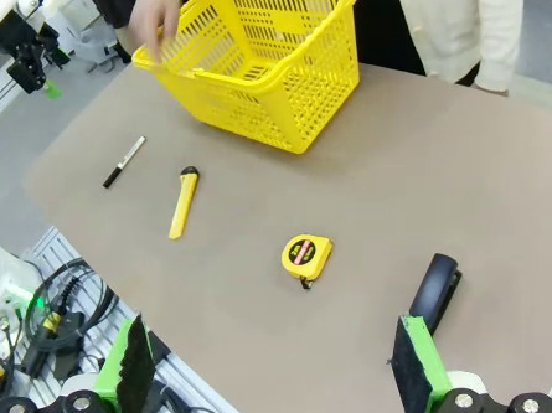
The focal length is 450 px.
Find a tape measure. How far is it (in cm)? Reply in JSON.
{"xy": [307, 253], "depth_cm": 58.3}
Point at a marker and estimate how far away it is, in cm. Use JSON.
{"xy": [127, 158], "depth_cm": 101.5}
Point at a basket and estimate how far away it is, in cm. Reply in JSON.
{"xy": [257, 61], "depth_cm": 91.1}
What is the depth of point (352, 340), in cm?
53.0
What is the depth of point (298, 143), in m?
0.703
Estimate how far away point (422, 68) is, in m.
0.745
